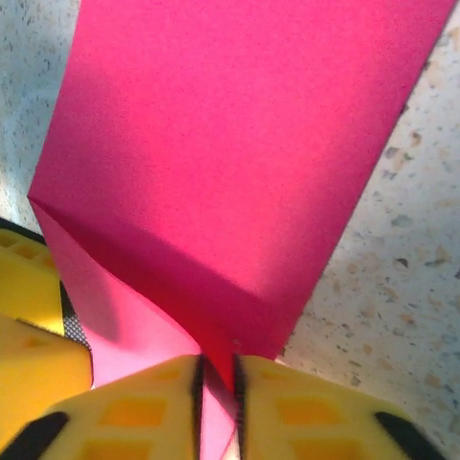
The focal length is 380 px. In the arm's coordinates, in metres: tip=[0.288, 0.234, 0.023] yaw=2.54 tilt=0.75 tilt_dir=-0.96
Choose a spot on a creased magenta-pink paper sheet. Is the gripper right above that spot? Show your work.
Creased magenta-pink paper sheet: at (221, 128)
Where the gripper would land: (229, 365)
Error right in the image: about -0.009 m
Error up in the image: about 0.059 m
Image right, in the arm's axes = (cos(yaw), sin(yaw)) = (cos(2.54), sin(2.54)) = (-0.824, 0.566)
Image up, in the arm's axes = (-sin(yaw), cos(yaw)) = (-0.566, -0.824)
Move = error right * image right + error up * image up = -0.009 * (-0.824, 0.566) + 0.059 * (-0.566, -0.824) = (-0.026, -0.054) m
New position = tip + move = (0.288, 0.234) + (-0.026, -0.054) = (0.262, 0.180) m
Distance to move = sqrt((-0.026)^2 + (-0.054)^2) = 0.060 m
Lined up (within 0.02 m)? 0.060 >= 0.02, so no
